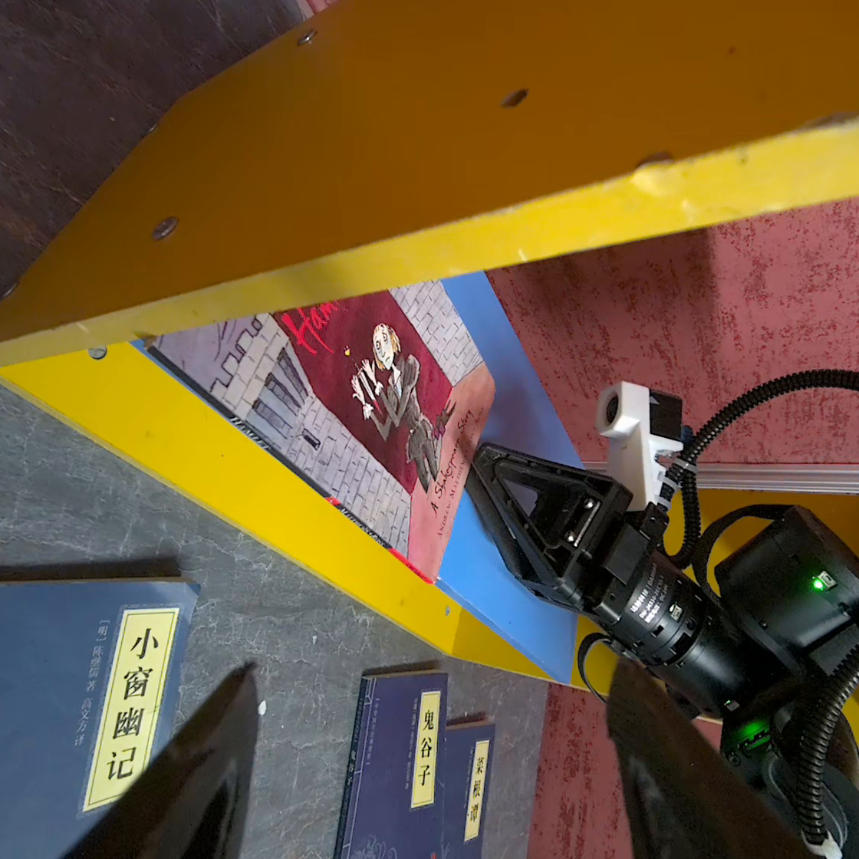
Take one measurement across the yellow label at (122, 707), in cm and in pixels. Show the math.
Physical size ~ 3.0 cm
Edges: (103, 704), (158, 714)
Size in the image = sqrt((158 - 103)**2 + (714 - 704)**2) = 56 px
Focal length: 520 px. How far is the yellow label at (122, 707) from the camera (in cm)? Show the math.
Distance from the camera = focal length * physical size / size in the image = 520 * 3.0 / 56 = 27.9 cm
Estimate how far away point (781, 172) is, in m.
0.074
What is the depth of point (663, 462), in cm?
33.8
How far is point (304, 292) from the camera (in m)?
0.126
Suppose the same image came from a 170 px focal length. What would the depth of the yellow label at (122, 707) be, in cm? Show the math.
Distance from the camera = focal length * physical size / size in the image = 170 * 3.0 / 56 = 9.1 cm
